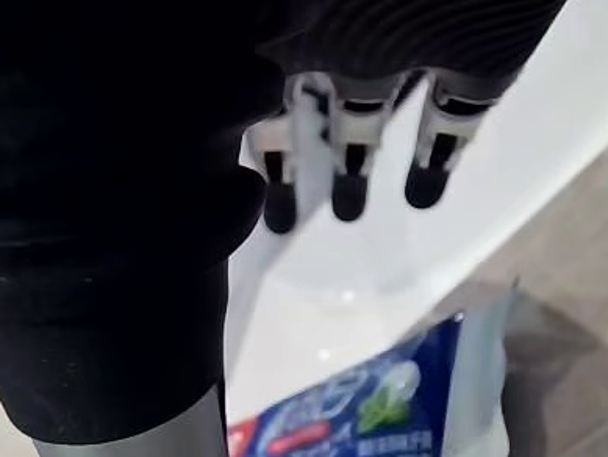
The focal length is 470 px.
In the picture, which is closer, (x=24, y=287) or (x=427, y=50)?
(x=24, y=287)

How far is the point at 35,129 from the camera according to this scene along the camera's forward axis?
0.150 feet

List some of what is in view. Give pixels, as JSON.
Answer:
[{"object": "tube", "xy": [377, 434]}]

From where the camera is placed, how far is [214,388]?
0.219ft

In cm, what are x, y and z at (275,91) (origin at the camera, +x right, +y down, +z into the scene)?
(-0.4, -1.7, 6.3)

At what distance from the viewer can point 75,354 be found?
55 millimetres

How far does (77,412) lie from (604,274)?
9.8 centimetres

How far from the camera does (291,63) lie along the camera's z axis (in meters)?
0.087

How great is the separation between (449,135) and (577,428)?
0.080 meters

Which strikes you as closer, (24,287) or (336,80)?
(24,287)

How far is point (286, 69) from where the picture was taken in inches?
3.46

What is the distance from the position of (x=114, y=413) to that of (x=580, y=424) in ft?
0.292

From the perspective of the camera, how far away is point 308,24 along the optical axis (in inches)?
2.74

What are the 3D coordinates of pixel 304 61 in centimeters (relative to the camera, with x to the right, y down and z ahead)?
(0.0, -2.9, 8.7)

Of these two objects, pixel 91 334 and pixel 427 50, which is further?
pixel 427 50

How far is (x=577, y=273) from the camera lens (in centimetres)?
9.8

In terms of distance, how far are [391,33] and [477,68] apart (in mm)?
22

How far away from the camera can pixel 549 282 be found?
0.101m
